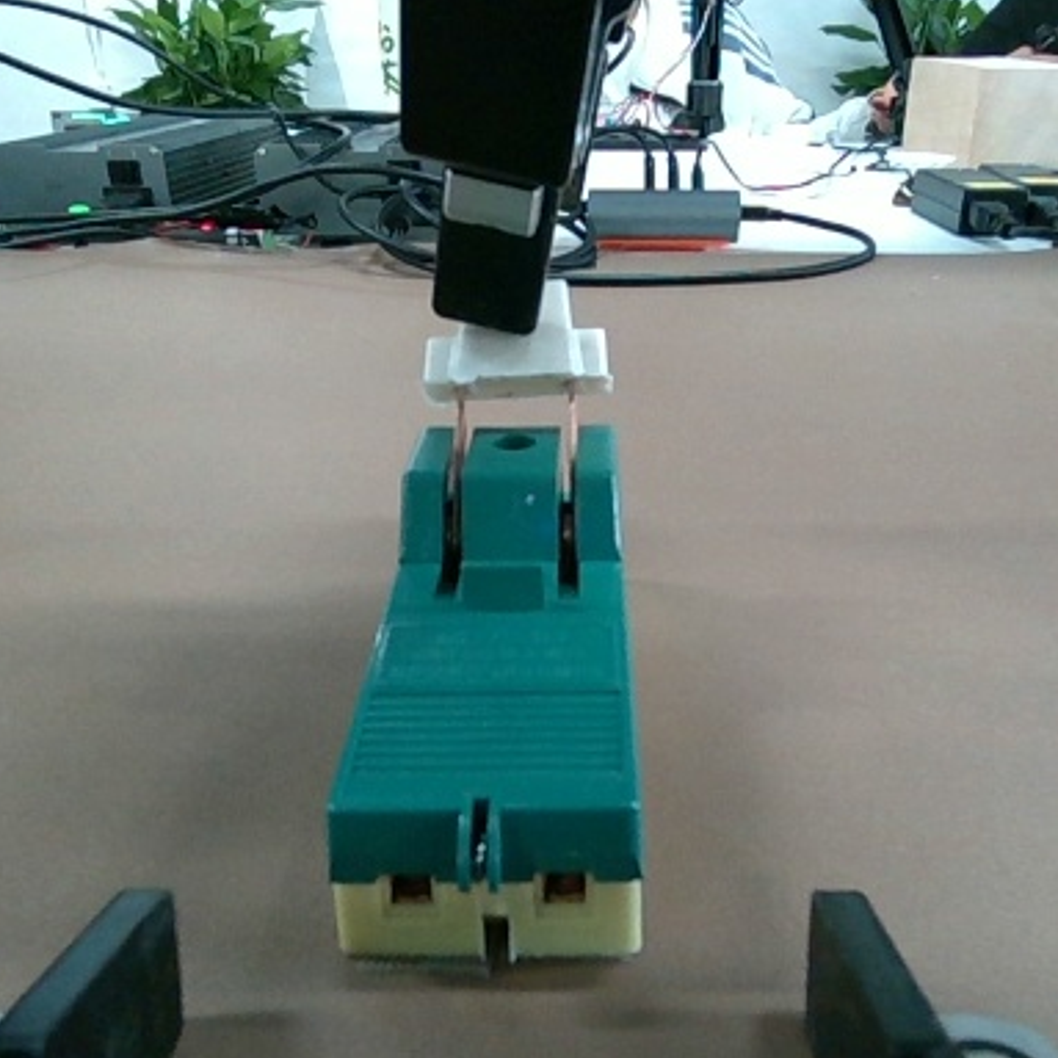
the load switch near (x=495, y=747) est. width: 42 mm
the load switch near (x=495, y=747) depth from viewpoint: 154 mm
